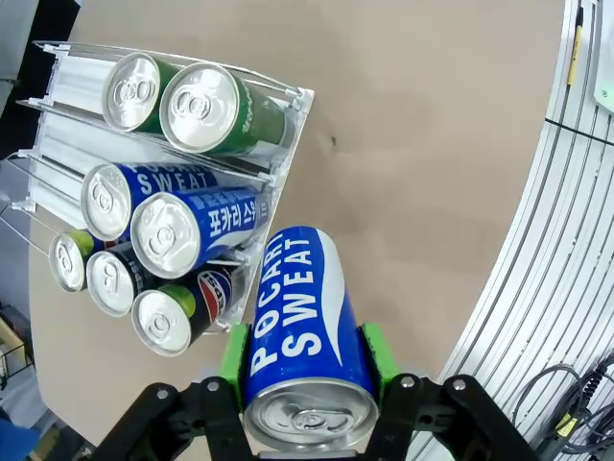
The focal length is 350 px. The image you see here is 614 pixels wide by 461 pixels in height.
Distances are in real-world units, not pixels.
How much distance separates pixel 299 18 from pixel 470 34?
16.7 centimetres

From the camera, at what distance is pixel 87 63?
1.106ft

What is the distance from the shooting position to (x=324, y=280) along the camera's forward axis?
0.504ft

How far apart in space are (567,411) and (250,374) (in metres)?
0.616

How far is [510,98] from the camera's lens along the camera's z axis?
10.67 inches

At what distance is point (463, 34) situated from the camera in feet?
0.879

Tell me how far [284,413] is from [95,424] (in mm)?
582

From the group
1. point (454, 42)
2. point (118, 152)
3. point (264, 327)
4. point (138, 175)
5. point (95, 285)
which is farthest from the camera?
point (118, 152)

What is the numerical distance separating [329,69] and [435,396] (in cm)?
28.7

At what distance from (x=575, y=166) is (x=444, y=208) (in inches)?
10.80

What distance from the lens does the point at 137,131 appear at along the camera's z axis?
0.640 feet

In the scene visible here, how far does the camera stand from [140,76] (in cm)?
18.6

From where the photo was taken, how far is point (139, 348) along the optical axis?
398 millimetres

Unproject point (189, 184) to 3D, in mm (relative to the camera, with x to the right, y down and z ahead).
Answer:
(-96, -39, 263)

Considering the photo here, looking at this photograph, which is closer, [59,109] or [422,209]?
[422,209]

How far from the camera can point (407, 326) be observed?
0.328 metres

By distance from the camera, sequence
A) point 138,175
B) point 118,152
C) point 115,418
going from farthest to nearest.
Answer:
point 115,418, point 118,152, point 138,175

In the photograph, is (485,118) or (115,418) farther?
(115,418)

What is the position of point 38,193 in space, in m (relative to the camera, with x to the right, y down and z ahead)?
(-0.387, -0.057, 0.385)

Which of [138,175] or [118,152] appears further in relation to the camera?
[118,152]

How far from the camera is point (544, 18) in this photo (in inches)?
9.63

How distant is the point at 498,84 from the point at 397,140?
11.7 cm

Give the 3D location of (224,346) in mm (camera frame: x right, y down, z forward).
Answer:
(-97, 128, 371)
